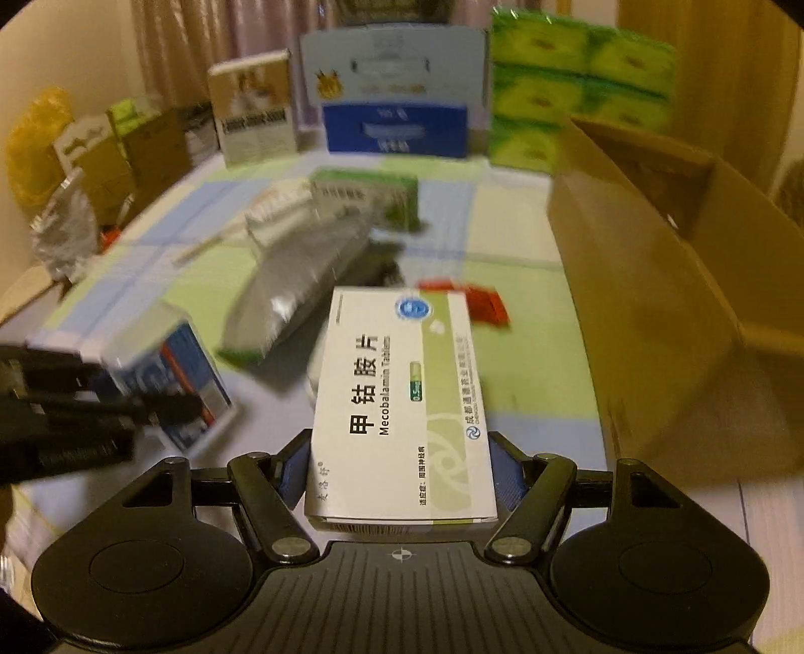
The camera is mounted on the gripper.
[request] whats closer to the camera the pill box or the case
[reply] the pill box
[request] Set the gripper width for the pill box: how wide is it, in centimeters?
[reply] 6.0 centimetres
